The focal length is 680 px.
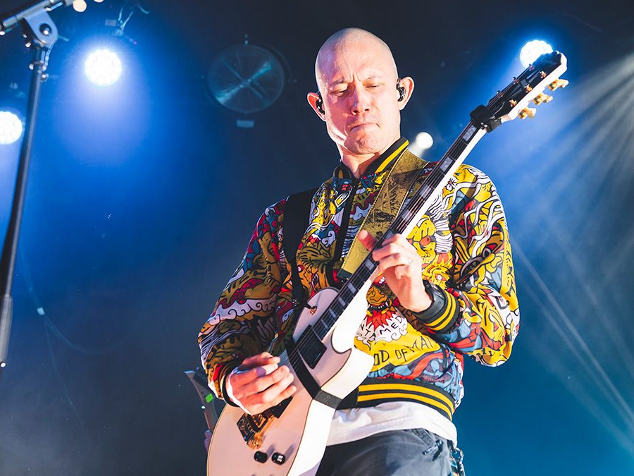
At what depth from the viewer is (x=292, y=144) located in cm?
446

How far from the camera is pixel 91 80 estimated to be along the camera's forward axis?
429 cm

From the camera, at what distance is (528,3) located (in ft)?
14.5

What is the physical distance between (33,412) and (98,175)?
1.41 metres

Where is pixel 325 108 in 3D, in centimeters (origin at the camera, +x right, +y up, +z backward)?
(3, 46, -240)

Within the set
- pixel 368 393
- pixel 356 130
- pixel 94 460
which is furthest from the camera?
pixel 94 460

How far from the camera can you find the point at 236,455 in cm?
193

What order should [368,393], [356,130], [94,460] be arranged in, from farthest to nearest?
[94,460]
[356,130]
[368,393]

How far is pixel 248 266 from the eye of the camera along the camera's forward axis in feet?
7.78

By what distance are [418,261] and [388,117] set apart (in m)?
0.75

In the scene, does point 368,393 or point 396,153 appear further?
point 396,153

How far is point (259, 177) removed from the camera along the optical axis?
4.39 m

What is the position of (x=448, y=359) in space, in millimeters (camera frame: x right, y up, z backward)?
(369, -341, -1881)

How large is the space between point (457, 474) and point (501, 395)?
237cm

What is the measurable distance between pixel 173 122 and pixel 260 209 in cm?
79

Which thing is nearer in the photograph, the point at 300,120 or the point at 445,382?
the point at 445,382

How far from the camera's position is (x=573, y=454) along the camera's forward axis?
395 centimetres

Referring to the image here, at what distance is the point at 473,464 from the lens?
12.9ft

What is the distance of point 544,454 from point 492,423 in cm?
36

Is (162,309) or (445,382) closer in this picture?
(445,382)

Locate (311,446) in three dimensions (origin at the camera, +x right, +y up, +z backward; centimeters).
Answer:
(-1, -54, -176)

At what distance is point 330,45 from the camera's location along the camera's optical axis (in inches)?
93.4

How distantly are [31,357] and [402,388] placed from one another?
2857 mm
